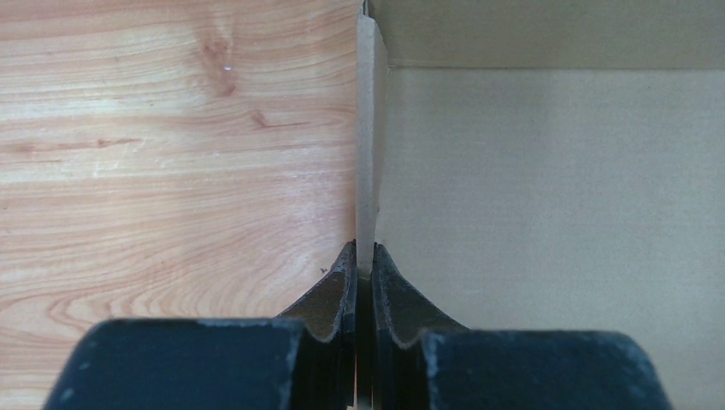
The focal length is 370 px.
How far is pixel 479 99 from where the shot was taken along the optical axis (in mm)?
165

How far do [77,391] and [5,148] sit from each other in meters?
0.210

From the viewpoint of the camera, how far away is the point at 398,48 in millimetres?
149

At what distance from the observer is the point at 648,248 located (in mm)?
170

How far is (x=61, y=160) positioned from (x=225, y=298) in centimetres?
10.1

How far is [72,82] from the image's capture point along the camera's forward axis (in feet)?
0.550

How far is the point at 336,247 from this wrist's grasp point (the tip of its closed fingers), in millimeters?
30

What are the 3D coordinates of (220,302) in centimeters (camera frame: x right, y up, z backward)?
(-7.4, -4.7, -18.2)

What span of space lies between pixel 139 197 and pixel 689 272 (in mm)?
262

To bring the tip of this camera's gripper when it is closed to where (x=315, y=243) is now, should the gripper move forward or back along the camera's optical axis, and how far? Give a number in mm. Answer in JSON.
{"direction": "forward", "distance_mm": 27}

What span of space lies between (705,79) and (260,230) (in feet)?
0.693

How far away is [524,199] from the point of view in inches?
6.68

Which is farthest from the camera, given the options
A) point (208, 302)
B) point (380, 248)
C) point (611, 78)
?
point (208, 302)

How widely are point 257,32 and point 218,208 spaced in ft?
0.269

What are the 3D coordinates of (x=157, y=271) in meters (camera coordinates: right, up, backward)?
(-0.104, -0.031, -0.180)

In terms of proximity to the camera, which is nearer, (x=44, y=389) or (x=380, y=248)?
(x=380, y=248)

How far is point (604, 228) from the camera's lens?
0.170 metres

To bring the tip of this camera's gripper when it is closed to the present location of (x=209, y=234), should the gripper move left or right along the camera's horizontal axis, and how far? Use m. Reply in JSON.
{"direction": "left", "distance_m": 0.075}

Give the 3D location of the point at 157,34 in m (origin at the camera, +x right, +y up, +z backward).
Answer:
(-0.095, 0.078, -0.164)

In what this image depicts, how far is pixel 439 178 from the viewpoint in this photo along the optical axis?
0.557ft

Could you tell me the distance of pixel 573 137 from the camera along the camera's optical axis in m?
0.166

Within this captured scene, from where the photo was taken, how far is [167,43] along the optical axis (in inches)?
6.46

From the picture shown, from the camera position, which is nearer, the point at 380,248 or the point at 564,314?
the point at 380,248

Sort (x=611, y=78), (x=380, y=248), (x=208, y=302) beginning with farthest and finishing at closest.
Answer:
(x=208, y=302) → (x=611, y=78) → (x=380, y=248)

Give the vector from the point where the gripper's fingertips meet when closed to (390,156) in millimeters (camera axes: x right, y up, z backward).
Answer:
(11, 41, -19)

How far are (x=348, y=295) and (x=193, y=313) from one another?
0.414 feet

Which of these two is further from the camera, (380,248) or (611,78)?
(611,78)
